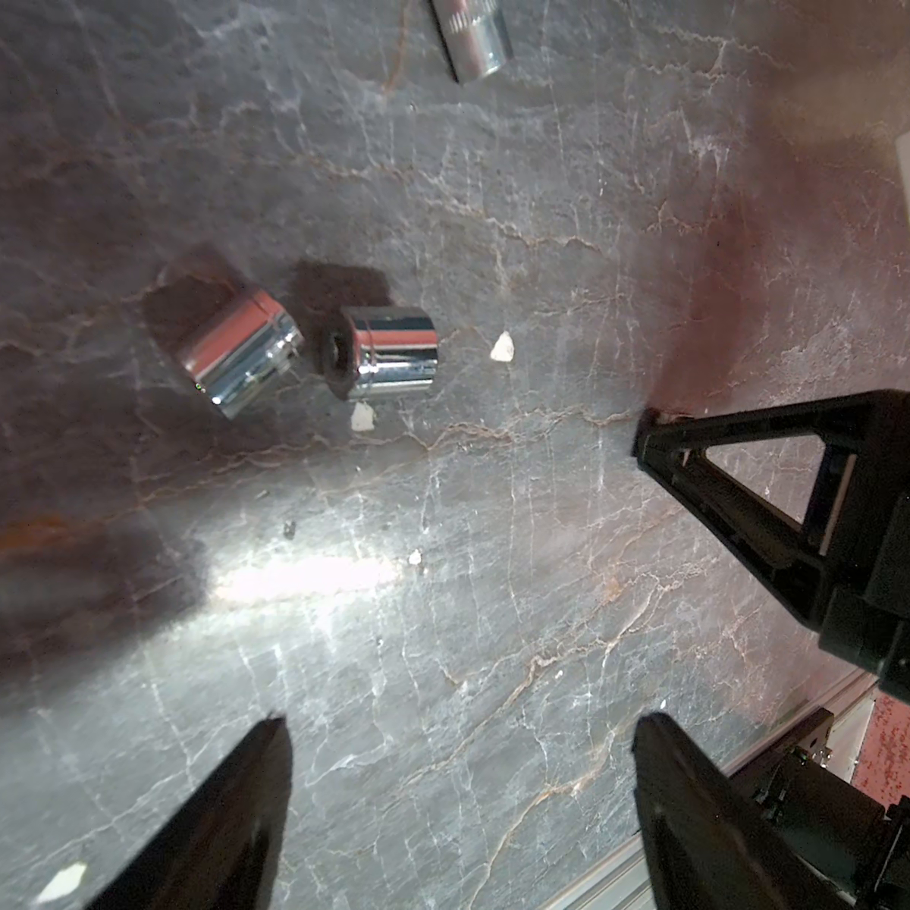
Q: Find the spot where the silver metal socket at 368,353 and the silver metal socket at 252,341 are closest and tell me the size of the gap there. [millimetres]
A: 10 mm
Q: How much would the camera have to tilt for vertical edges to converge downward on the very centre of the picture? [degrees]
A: 39 deg
